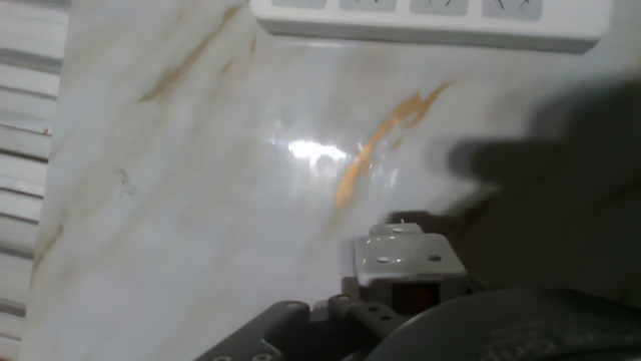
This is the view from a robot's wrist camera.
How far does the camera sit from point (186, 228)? 326 mm or so.
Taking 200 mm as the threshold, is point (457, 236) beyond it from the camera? Yes.
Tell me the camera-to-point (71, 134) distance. 332 mm.
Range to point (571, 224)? I'd say 297 mm.
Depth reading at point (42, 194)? Somewhere near 337 mm.
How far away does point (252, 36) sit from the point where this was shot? It's about 315 mm away.
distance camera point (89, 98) Somewhere near 329 mm.
